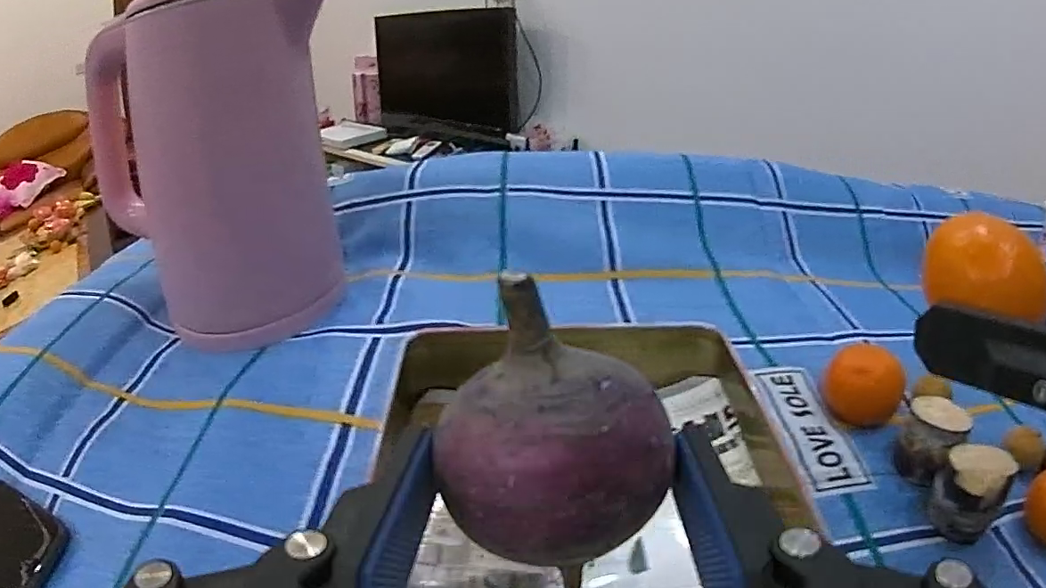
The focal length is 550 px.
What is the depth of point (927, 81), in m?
1.042
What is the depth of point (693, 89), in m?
1.480
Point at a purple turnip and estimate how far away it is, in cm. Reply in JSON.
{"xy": [557, 441], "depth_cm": 9.5}
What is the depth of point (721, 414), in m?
0.240
